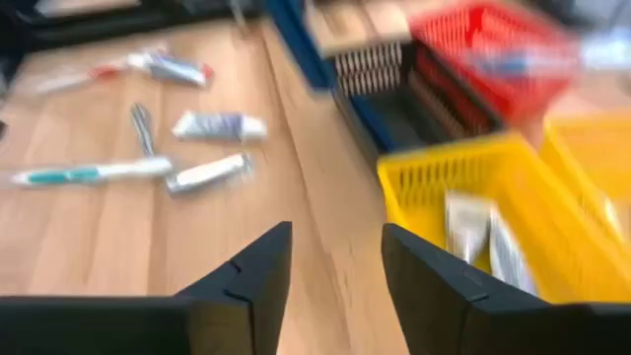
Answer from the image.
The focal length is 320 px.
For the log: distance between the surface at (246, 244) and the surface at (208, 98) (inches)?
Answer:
That's roughly 7.8 inches.
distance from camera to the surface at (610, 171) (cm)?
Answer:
About 27.7 centimetres from the camera.
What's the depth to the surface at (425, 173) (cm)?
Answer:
It's roughly 24.0 centimetres from the lens.
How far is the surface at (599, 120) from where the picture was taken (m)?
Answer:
Around 0.246 metres.
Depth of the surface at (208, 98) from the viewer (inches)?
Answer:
Looks like 14.7 inches.
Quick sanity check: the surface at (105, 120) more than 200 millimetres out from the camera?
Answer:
Yes
